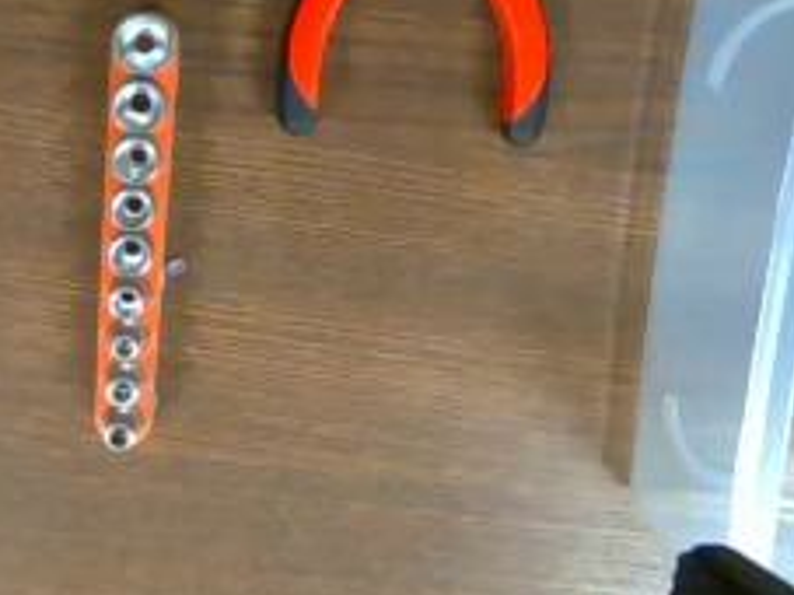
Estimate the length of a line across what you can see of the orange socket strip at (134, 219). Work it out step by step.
Actual span ≈ 12.2 cm
Endpoints: (121, 450), (146, 13)
Apparent span = sqrt((146 - 121)^2 + (450 - 13)^2) = 438 px
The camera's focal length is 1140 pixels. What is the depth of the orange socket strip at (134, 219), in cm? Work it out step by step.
Distance from the camera = focal length * actual span / apparent span = 1140 * 12.2 / 438 = 31.8 cm
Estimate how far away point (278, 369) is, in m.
0.330
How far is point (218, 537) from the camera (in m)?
0.339
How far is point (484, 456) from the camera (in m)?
0.336
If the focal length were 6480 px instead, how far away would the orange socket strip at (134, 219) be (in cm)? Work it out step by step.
Distance from the camera = focal length * actual span / apparent span = 6480 * 12.2 / 438 = 180.5 cm
